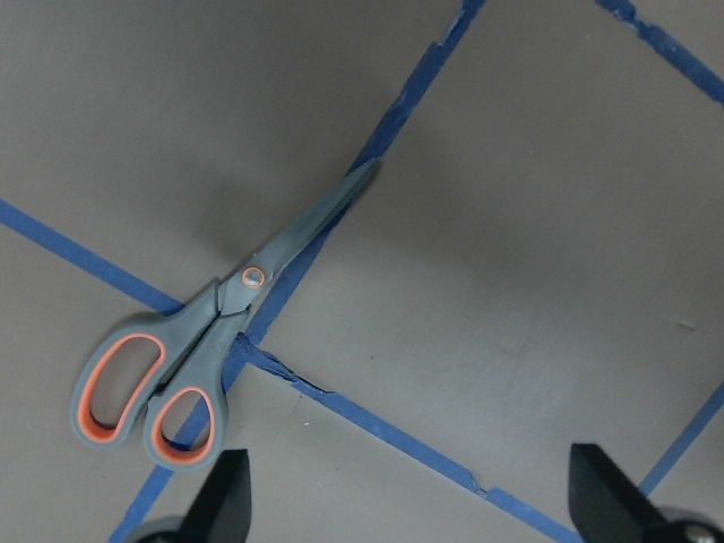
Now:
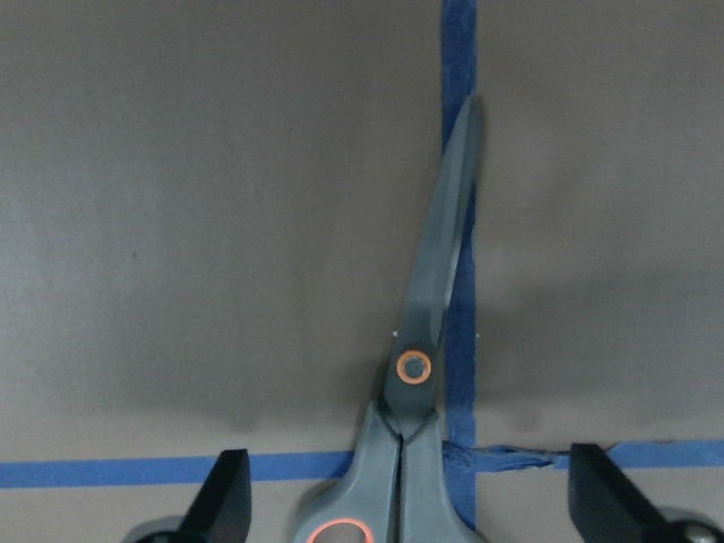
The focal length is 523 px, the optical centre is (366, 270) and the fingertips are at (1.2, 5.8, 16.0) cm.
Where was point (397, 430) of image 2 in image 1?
[220, 307]
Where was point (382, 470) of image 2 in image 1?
[197, 323]
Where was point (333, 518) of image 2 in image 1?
[148, 333]
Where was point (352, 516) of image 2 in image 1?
[160, 339]
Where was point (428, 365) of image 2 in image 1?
[261, 282]
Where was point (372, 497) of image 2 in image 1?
[180, 334]
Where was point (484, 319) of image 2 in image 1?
[309, 279]
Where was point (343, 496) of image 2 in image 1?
[163, 324]
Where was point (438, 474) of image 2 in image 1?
[226, 345]
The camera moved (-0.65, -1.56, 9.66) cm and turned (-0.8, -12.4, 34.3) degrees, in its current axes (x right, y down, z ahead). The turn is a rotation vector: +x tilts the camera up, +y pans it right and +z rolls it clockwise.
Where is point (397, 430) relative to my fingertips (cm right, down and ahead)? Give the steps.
In image 1: (220, 307)
Lens distortion: small
With the camera's turn undone = (220, 307) rotated by (0.8, 12.4, -34.3) degrees = (373, 340)
Parallax in y = 340 − 430 = -90 px
Pixels from centre = 340 − 270 = 70 px
Depth = (focal length × move down − pixels from centre × move ahead) / parallax = (523 × (-1.56) − 70 × 9.66) / (-90) = (-815.88 − 676.2) / (-90) = -1492.08 / (-90) = 16.6 cm
Right of the camera = (x − centre x) × depth / focal length = (397 − 366) × 16.6 / 523 = 1.0 cm
Down from the camera = (y − centre y) × depth / focal length = (430 − 270) × 16.6 / 523 = 5.1 cm
Offset = (right, down, depth) − fingertips = (1.0, 5.1, 16.6) − (1.2, 5.8, 16.0) = (-0.2, -0.7, 0.6) cm
Is that point where the fingertips would close? maybe
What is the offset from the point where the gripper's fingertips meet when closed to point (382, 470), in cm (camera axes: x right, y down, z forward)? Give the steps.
In image 1: (197, 323)
Lens distortion: small
With the camera's turn undone = (197, 323) rotated by (0.8, 12.4, -34.3) degrees = (363, 365)
Parallax in y = 365 − 470 = -105 px
Pixels from centre = 365 − 270 = 95 px
Depth = (focal length × move down − pixels from centre × move ahead) / parallax = (523 × (-1.56) − 95 × 9.66) / (-105) = (-815.88 − 917.7) / (-105) = -1733.58 / (-105) = 16.5 cm
Right of the camera = (x − centre x) × depth / focal length = (382 − 366) × 16.5 / 523 = 0.5 cm
Down from the camera = (y − centre y) × depth / focal length = (470 − 270) × 16.5 / 523 = 6.3 cm
Offset = (right, down, depth) − fingertips = (0.5, 6.3, 16.5) − (1.2, 5.8, 16.0) = (-0.7, 0.5, 0.5) cm
Is that point where the fingertips would close? yes
